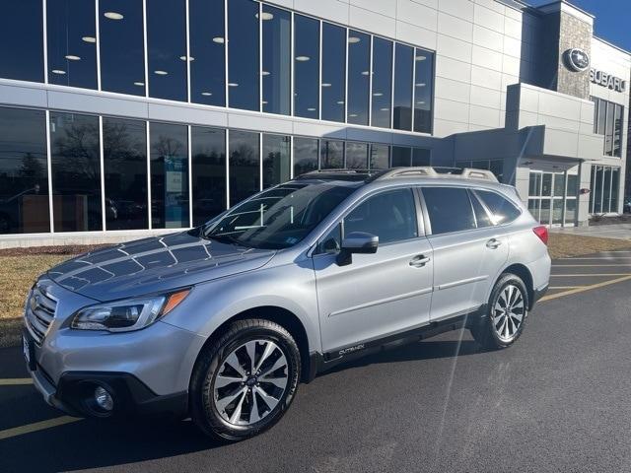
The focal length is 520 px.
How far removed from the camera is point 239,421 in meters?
3.44

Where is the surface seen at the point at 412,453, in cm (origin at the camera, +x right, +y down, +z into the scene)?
(63, 140, 334)

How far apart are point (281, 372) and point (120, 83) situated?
11940 millimetres

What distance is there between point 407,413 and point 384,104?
16433 millimetres

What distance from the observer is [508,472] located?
3131 mm

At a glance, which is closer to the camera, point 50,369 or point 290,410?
point 50,369

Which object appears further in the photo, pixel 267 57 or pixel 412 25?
pixel 412 25

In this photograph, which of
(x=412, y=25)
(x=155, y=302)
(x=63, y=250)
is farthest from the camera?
(x=412, y=25)

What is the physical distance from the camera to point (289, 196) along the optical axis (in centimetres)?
478

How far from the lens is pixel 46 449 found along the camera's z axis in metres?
3.35

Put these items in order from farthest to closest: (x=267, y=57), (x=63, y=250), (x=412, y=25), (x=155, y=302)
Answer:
(x=412, y=25)
(x=267, y=57)
(x=63, y=250)
(x=155, y=302)

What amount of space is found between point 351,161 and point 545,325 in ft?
41.3

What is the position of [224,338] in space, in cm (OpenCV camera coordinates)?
(-58, 65, 330)

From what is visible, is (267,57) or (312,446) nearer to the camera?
(312,446)

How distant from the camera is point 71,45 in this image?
12672 mm

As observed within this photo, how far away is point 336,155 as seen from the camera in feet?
59.0

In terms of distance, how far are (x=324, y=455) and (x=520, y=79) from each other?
2400cm

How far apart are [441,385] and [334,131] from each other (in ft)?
46.0

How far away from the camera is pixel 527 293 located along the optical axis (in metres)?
5.67

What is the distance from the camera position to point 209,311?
323 cm

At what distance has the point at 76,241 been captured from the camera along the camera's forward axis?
13.0 meters

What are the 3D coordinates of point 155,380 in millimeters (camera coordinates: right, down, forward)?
(-946, 853, 3062)

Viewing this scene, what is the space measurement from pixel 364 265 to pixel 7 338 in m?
3.99
